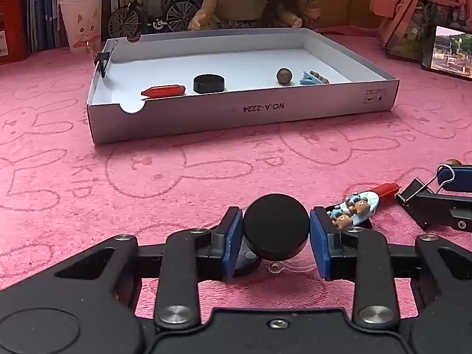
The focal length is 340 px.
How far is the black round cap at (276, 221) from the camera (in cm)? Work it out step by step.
True size ≈ 3.1 cm
Endpoints: (276, 193), (276, 261)
Size in pixels = 261 - 193 = 68 px
Distance from the camera = focal length × true size / size in pixels = 340 × 3.1 / 68 = 15.5 cm
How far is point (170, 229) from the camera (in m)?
0.189
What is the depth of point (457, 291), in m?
0.062
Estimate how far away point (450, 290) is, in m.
0.064
